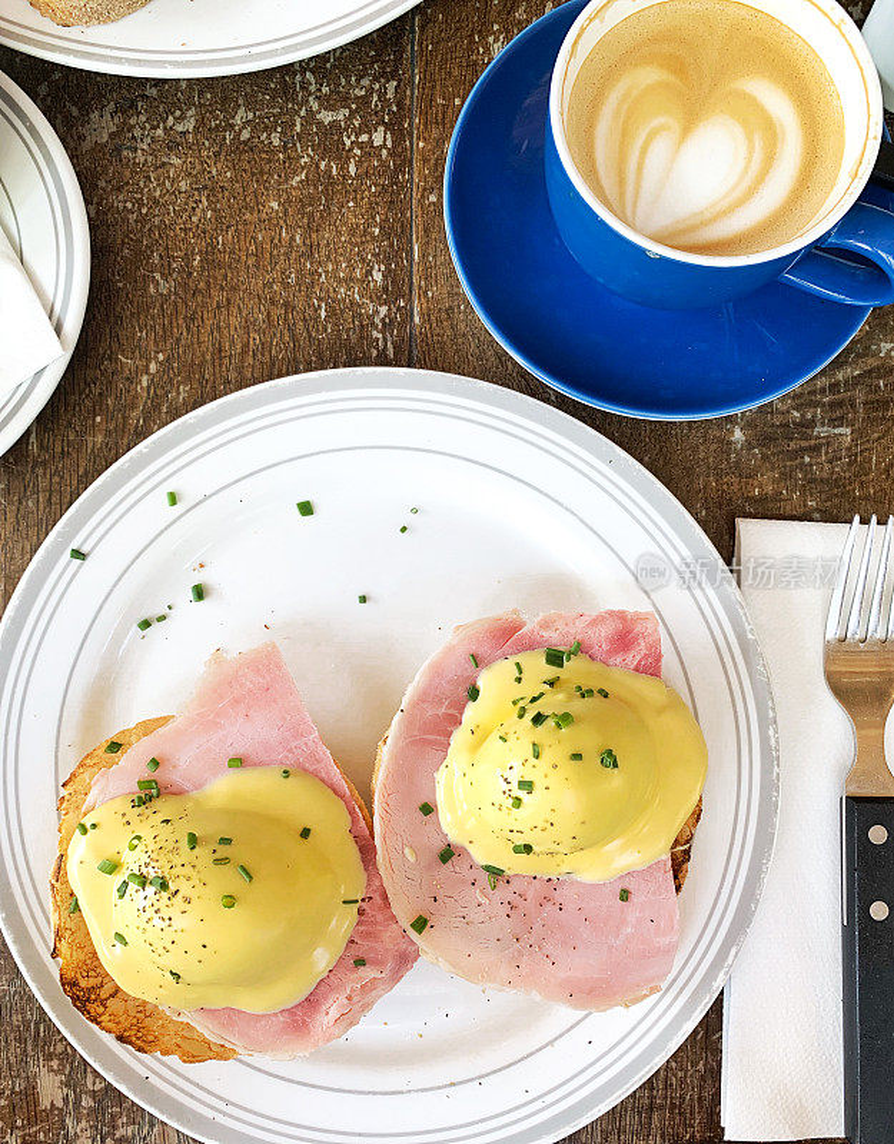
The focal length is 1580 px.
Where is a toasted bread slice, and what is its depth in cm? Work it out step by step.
Position in the image: (82, 950)
Edge pixels: (90, 752), (139, 1050)
Apparent size = sqrt((139 - 90)^2 + (1050 - 752)^2) = 302 px
Physical size: about 10.3 cm
Depth = focal length * physical size / apparent size = 1580 * 10.3 / 302 = 53.9 cm
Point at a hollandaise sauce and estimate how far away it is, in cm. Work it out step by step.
Position in the image: (219, 888)
Edge pixels: (79, 903), (365, 874)
Apparent size = sqrt((365 - 79)^2 + (903 - 874)^2) = 287 px
Physical size: about 9.3 cm
Depth = focal length * physical size / apparent size = 1580 * 9.3 / 287 = 51.2 cm
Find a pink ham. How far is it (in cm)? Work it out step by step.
Position in the image: (272, 738)
Edge pixels: (212, 661), (338, 1036)
Apparent size = sqrt((338 - 212)^2 + (1036 - 661)^2) = 396 px
Physical size: about 13.5 cm
Depth = focal length * physical size / apparent size = 1580 * 13.5 / 396 = 53.9 cm
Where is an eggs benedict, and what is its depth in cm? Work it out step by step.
Position in the image: (223, 880)
Edge pixels: (212, 662), (238, 1051)
Apparent size = sqrt((238 - 212)^2 + (1051 - 662)^2) = 390 px
Physical size: about 13.0 cm
Depth = focal length * physical size / apparent size = 1580 * 13.0 / 390 = 52.7 cm
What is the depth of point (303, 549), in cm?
56.6
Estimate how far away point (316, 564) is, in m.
0.57
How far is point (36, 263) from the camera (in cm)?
55.5
